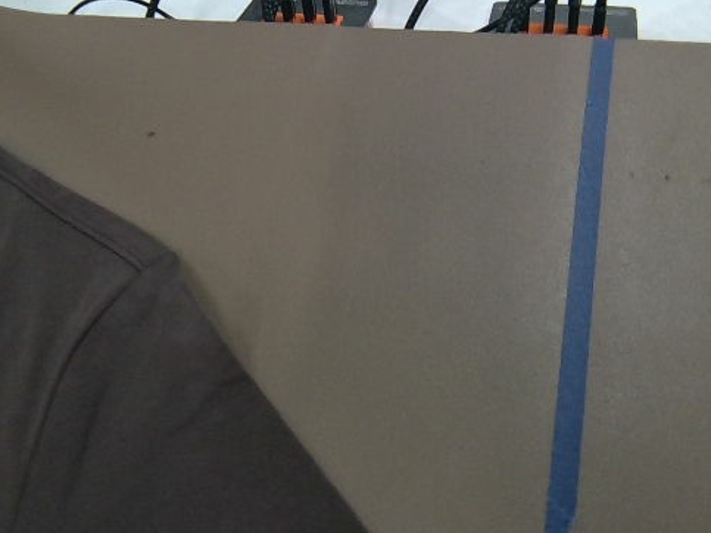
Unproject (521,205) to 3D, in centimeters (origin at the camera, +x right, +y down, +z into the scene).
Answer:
(7.3, -2.7, 29.9)

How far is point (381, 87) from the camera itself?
1.109 feet

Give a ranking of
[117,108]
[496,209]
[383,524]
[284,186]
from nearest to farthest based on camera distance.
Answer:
[383,524], [496,209], [284,186], [117,108]

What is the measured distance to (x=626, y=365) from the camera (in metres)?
0.263

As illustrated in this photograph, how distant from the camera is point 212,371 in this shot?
0.284 meters

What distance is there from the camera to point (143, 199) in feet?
1.082

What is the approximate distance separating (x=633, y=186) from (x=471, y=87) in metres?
0.090

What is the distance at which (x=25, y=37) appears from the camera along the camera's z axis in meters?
0.391

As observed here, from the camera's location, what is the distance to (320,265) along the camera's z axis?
30.0 cm

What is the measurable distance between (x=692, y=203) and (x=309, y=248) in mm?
164

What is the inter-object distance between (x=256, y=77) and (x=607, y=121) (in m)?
0.175

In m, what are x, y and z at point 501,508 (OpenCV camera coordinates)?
(0.052, 0.087, 0.247)

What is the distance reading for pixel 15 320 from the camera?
30.9 centimetres

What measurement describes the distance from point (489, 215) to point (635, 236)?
60 mm

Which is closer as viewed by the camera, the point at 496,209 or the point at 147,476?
the point at 147,476

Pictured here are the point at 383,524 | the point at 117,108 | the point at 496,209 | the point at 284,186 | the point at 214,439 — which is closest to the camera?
the point at 383,524

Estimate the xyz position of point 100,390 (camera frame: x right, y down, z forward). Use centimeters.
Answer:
(-10.7, 5.2, 28.7)

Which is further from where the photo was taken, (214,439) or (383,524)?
(214,439)

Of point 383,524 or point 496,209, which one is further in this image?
point 496,209

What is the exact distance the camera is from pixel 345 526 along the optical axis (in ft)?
0.826

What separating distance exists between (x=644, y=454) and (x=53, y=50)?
14.24 inches

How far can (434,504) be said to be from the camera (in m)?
0.251

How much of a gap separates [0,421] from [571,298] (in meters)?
0.244
